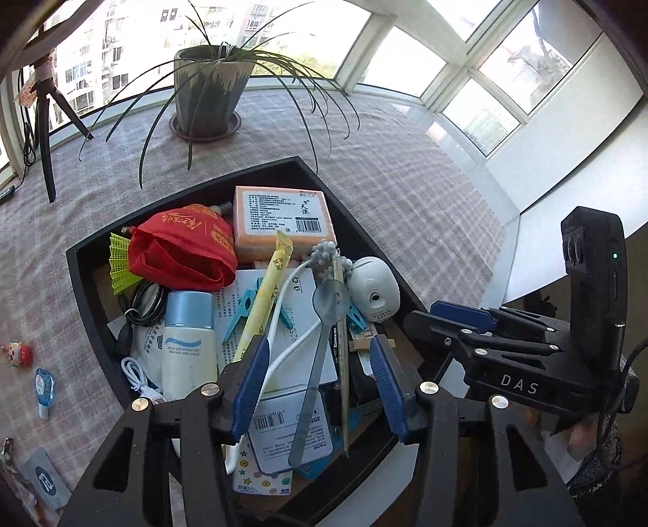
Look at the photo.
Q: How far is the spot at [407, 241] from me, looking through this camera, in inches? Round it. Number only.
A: 16
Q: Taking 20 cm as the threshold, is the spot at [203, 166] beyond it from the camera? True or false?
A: True
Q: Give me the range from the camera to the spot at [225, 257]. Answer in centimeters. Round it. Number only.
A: 20
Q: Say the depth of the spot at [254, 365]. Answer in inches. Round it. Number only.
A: 4
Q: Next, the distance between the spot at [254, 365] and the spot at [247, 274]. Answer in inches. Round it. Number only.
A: 5
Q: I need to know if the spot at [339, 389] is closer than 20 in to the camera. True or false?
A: True
